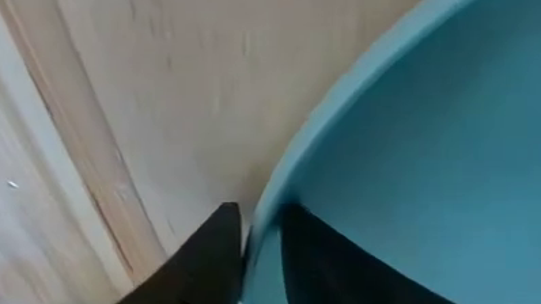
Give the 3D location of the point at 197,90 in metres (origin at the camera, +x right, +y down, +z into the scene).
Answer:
(-0.016, -0.013, 0.094)

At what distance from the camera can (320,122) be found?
0.317 feet

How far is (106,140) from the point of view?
0.099 metres

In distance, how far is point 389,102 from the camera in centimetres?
9.4

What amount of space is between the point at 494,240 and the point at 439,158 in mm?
36

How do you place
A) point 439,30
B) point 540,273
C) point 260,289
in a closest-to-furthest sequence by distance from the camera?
point 439,30
point 260,289
point 540,273

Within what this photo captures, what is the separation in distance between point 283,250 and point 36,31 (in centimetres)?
6.9

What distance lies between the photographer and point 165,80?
0.092m

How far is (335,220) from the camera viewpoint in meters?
0.110

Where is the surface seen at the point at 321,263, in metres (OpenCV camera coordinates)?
(0.008, 0.019, 0.076)

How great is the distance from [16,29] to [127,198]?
0.154ft

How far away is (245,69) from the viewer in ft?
0.303

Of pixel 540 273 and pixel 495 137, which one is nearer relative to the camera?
pixel 495 137

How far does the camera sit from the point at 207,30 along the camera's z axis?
0.087m

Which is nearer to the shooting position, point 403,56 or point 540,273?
point 403,56

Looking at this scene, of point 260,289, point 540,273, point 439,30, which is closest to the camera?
point 439,30

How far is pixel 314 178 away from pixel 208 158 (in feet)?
0.082

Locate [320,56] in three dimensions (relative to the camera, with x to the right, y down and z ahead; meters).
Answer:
(0.010, -0.020, 0.093)

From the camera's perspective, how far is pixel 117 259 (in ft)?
0.395

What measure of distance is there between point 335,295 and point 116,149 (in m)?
0.060

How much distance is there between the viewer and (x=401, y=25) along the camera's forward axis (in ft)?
0.292

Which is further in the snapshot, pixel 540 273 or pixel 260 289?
pixel 540 273

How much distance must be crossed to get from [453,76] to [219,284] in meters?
0.063
